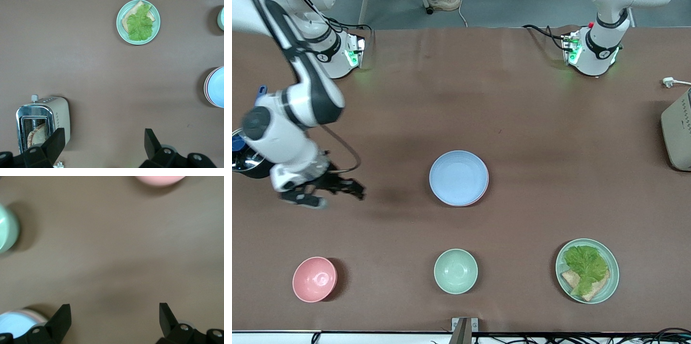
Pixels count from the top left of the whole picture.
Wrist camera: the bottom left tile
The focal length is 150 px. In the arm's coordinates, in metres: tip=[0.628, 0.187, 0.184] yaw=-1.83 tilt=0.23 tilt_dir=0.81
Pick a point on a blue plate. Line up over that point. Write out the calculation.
Blue plate: at (15, 322)
Spot straight below the gripper: (135, 277)
Error right in the image ≈ -0.286 m
Error up in the image ≈ -0.109 m
Image right, in the arm's axes = (cos(yaw), sin(yaw)) = (cos(-1.83), sin(-1.83)) = (-0.256, -0.967)
Image up, in the arm's axes = (-sin(yaw), cos(yaw)) = (0.967, -0.256)
Move = error right · image right + error up · image up = -0.286 · (-0.256, -0.967) + (-0.109) · (0.967, -0.256) = (-0.032, 0.304) m
Target = tip + move = (0.628, 0.187) + (-0.032, 0.304) = (0.596, 0.491) m
Length of the move = √((-0.032)² + 0.304²) = 0.306 m
Already lined up (within 0.02 m)? 0.306 ≥ 0.02, so no
